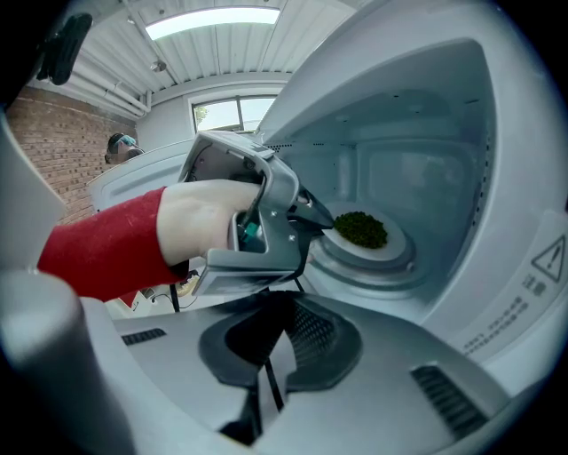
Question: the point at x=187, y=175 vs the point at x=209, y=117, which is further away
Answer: the point at x=209, y=117

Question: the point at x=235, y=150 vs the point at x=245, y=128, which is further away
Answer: the point at x=245, y=128

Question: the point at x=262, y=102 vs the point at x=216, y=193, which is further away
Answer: the point at x=262, y=102

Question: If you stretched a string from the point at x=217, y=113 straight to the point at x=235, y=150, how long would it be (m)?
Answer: roughly 2.21 metres

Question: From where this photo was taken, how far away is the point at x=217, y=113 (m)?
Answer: roughly 1.44 metres

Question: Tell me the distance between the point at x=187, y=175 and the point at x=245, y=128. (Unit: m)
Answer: roughly 2.10 metres

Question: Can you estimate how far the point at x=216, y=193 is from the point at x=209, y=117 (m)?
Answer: roughly 2.24 metres

